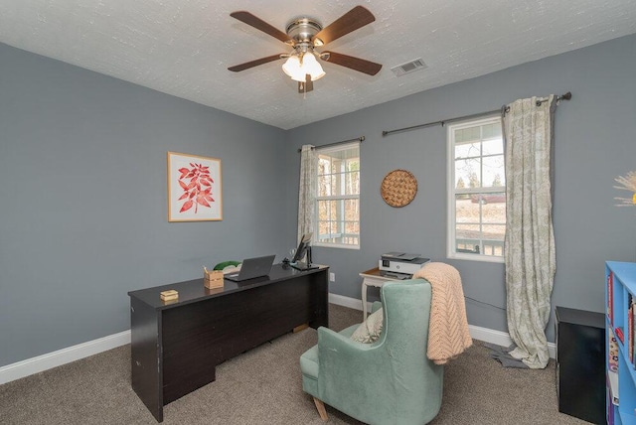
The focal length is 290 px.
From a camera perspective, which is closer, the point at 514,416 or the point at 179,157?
the point at 514,416

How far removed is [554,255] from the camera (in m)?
2.48

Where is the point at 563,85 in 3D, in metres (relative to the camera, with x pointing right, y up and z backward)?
(2.17, 1.12, -2.52)

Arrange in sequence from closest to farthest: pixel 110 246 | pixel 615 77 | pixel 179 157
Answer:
pixel 615 77 → pixel 110 246 → pixel 179 157

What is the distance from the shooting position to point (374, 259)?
3734mm

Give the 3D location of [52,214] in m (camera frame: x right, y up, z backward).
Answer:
(-2.36, -0.02, -2.53)

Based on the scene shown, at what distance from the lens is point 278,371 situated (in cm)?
240

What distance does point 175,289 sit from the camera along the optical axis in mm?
2215

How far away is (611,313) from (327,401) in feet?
5.87

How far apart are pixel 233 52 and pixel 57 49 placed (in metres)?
1.47

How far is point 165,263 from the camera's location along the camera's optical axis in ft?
10.7

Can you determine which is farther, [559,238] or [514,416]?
[559,238]

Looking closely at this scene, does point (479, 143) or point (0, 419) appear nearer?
point (0, 419)

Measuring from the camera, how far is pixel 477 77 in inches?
116

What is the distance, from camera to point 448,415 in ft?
6.16

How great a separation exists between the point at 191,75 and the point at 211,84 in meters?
0.24

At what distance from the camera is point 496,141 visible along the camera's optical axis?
2.93m

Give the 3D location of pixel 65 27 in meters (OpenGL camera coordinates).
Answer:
(-1.89, 1.38, -2.13)

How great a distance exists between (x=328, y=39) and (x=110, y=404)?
2917 mm

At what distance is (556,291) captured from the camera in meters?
2.54

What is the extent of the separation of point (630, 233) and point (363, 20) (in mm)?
2632

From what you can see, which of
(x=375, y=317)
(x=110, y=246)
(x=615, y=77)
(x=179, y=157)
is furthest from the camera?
(x=179, y=157)

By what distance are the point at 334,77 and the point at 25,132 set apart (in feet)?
9.15
